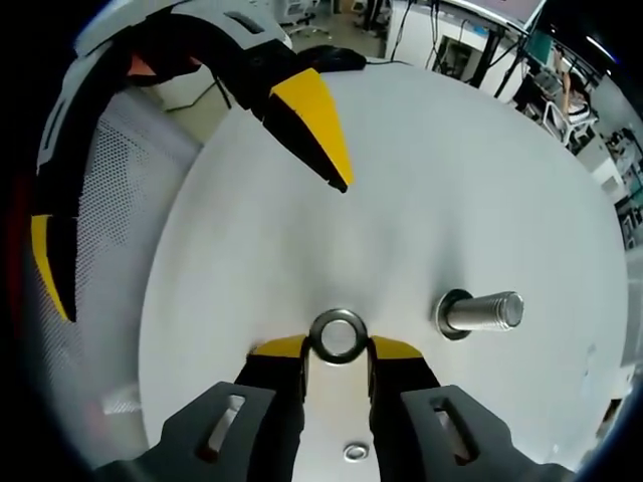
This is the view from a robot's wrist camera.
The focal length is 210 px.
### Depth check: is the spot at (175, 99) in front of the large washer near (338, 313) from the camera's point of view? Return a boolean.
False

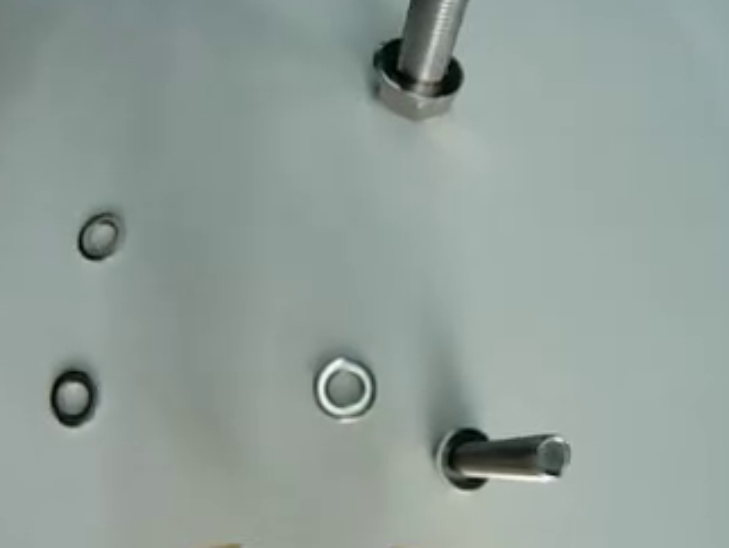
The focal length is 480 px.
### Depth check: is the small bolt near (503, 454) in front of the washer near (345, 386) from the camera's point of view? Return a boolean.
True

